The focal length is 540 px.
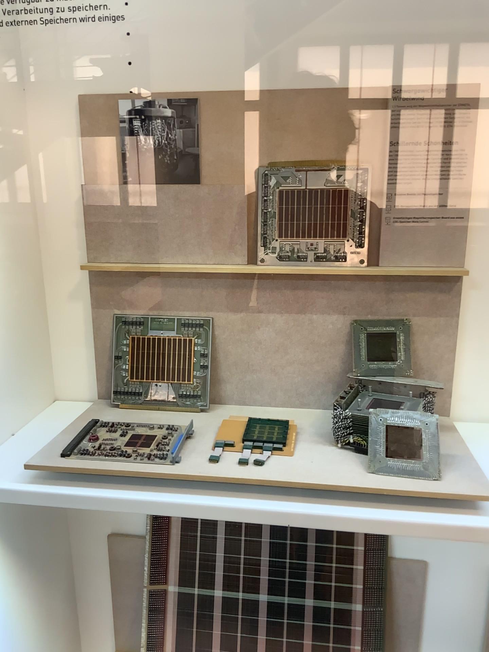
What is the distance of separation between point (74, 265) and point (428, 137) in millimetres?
723

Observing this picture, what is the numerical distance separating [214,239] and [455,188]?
43cm

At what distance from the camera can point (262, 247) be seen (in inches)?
36.7

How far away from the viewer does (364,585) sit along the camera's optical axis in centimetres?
115

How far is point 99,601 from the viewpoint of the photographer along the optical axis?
1.30 m

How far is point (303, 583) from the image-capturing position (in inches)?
46.0

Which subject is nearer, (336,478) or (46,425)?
(336,478)

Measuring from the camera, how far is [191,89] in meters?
1.01

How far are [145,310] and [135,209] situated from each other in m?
0.20

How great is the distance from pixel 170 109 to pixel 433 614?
1.19 meters

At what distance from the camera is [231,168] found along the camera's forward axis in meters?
1.02

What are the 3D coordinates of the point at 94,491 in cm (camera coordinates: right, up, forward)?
(-23, -27, 85)

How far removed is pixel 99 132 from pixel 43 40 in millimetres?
204

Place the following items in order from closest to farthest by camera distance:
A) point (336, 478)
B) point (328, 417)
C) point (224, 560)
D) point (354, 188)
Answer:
1. point (336, 478)
2. point (354, 188)
3. point (328, 417)
4. point (224, 560)

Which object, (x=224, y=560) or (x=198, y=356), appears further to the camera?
(x=224, y=560)

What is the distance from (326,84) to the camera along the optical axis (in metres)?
1.00

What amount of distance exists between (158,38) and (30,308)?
0.57 metres

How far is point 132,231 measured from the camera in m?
1.06

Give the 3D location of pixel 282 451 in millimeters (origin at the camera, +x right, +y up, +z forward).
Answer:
(62, -209, 860)

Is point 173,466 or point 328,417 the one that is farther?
point 328,417

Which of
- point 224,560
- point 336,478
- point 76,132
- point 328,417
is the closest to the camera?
point 336,478

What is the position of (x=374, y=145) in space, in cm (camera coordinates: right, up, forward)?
(22, 29, 92)

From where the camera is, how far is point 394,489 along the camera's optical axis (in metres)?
0.81
